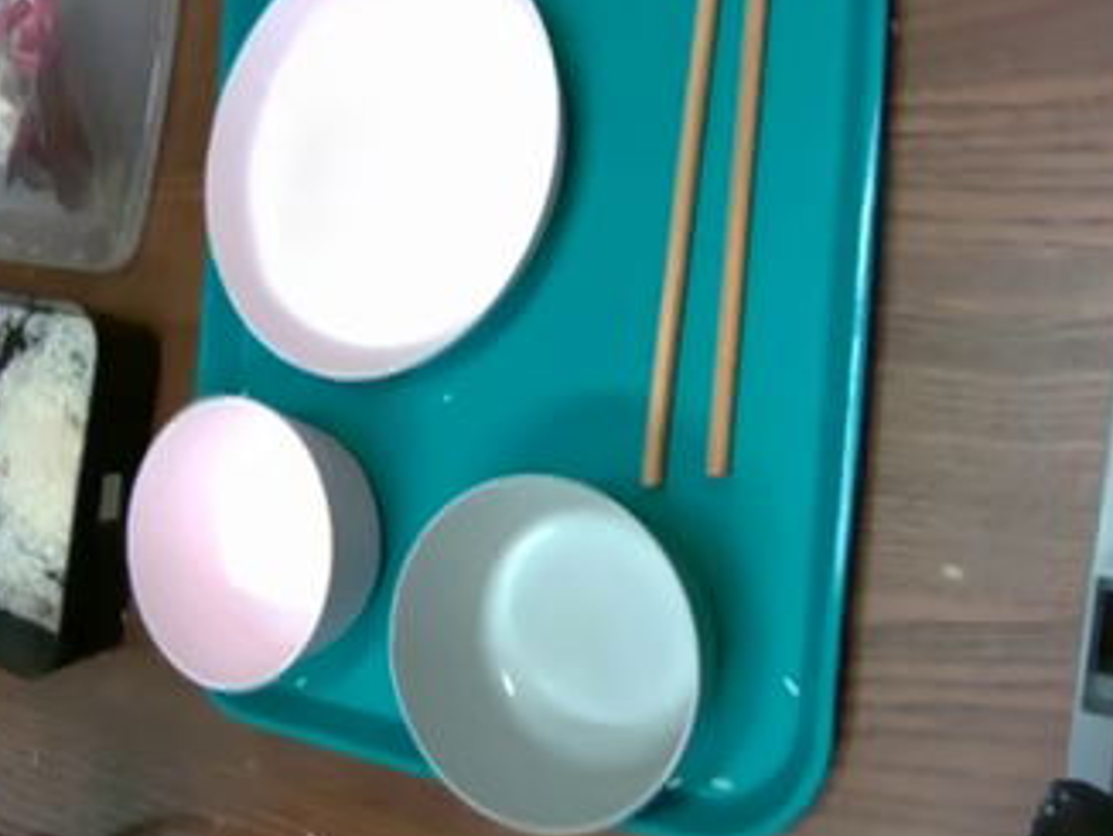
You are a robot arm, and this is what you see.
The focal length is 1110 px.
Q1. Checking: how far is the white bowl at (547, 653) from my camera right now? Reply in plain English.
A1. It's about 41.6 centimeters away.

Q2. Checking: how far is the pink bowl at (250, 510) from my camera right now? Reply in plain English.
A2. It's about 49.3 centimeters away.

Q3. The white bowl at (547, 653) less wide than 5.3 centimeters?
A3. nope

